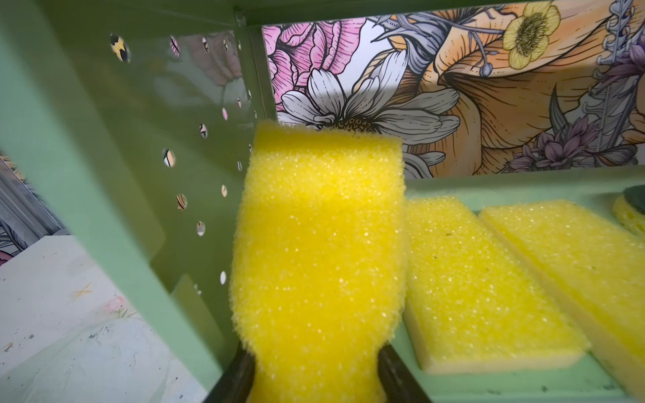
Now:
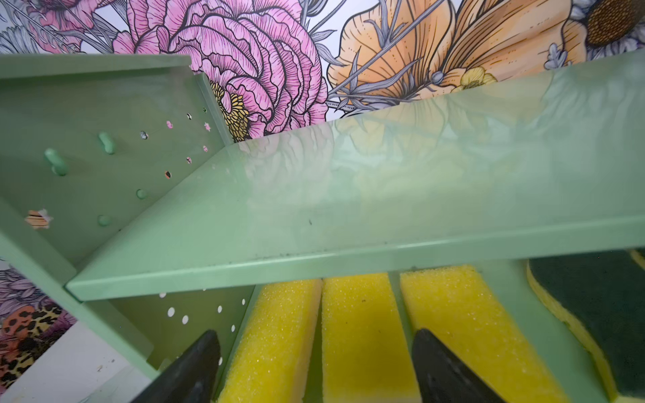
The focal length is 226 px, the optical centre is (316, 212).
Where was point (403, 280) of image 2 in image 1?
[489, 212]
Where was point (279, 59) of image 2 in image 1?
out of view
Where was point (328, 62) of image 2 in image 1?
out of view
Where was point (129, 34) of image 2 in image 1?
out of view
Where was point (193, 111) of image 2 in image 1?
out of view
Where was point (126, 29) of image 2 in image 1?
out of view
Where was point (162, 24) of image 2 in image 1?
out of view
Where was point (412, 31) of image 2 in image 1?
out of view
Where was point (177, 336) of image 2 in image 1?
[189, 252]
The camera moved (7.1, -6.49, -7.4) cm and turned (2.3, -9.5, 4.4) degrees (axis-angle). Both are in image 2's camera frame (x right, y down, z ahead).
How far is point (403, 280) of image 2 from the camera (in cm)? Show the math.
Match in image 1: (489, 212)
Lens distortion: small
Corrected for the turn = (489, 212) rotated by (-2.3, 9.5, -4.4) degrees = (557, 205)
Disparity in x = 557 - 403 = 154 px
Pixels from centre = 557 - 316 = 241 px
Depth = (focal length × move right - pixels from centre × move ahead) / disparity = (226 × 7.1 - 241 × (-7.4)) / 154 = (1604.6 - (-1783.4)) / 154 = 3388 / 154 = 22.0 cm
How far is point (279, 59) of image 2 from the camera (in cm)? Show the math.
Match in image 1: out of view, so can't triangulate
Depth ≈ 32.4 cm
